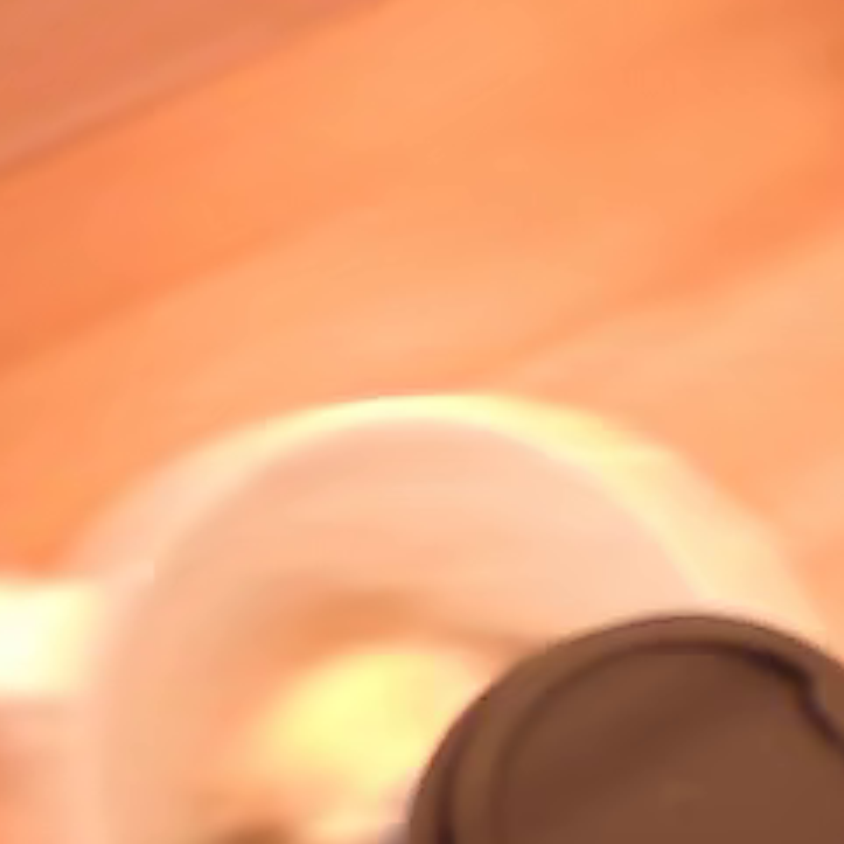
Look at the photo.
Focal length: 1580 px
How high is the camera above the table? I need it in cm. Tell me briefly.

The camera is at 23.9 centimetres.

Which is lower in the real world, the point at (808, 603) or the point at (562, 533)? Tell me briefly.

The point at (808, 603) is lower.

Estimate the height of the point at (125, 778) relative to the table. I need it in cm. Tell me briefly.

It's 6.3 centimetres up.

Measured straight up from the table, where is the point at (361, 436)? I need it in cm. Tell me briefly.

It's 7.8 centimetres up.

